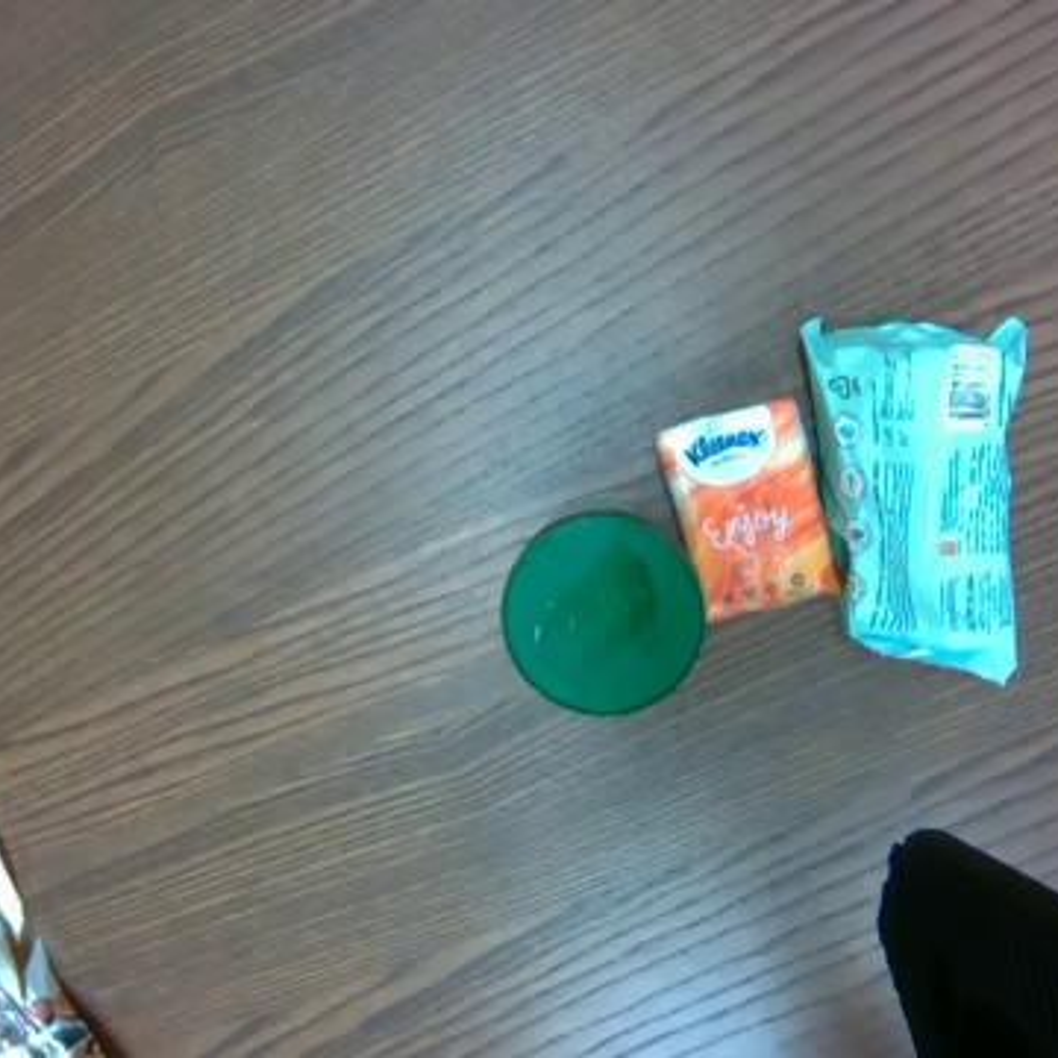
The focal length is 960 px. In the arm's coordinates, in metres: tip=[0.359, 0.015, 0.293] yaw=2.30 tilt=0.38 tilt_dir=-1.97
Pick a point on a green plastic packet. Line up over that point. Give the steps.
Green plastic packet: at (915, 380)
Spot straight below the gripper: (549, 579)
Gap right in the picture ≈ 0.127 m
Gap up in the picture ≈ 0.069 m
Picture right, in the arm's axes = (cos(yaw), sin(yaw)) = (cos(2.30), sin(2.30)) = (-0.666, 0.746)
Picture up, in the arm's axes = (-sin(yaw), cos(yaw)) = (-0.746, -0.666)
Move = gap right × picture right + gap up × picture up = 0.127 × (-0.666, 0.746) + 0.069 × (-0.746, -0.666) = (-0.136, 0.049) m
New position = tip + move = (0.359, 0.015) + (-0.136, 0.049) = (0.223, 0.064) m
Distance to move = √((-0.136)² + 0.049²) = 0.145 m
Already lined up (within 0.02 m)? 0.145 ≥ 0.02, so no
